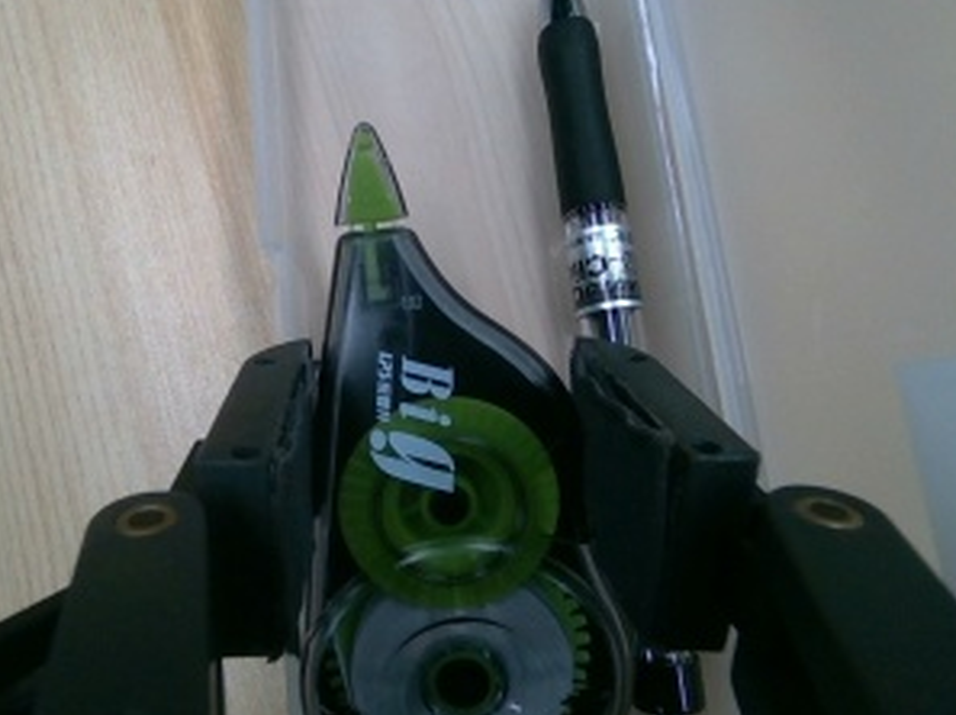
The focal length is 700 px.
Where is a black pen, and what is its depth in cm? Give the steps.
Position in the image: (606, 291)
Endpoints: (555, 157), (615, 148)
Size in pixels = √((615 − 555)² + (157 − 148)²) = 61 px
True size ≈ 1.1 cm
Depth = focal length × true size ÷ size in pixels = 700 × 1.1 ÷ 61 = 12.6 cm
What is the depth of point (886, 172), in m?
0.138
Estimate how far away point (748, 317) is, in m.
0.133
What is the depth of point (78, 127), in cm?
14.3
